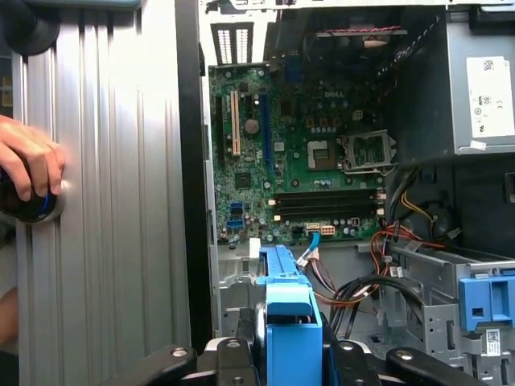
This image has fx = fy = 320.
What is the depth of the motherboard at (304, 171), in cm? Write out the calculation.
Actual span ~ 23.4 cm
Opposite edges: (298, 66), (308, 238)
Span in the image = sqrt((308 - 298)**2 + (238 - 66)**2) = 172 px
Distance = focal length * actual span / span in the image = 320 * 23.4 / 172 = 43.5 cm
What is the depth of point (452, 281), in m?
0.306
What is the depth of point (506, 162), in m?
0.360
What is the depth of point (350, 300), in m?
0.384
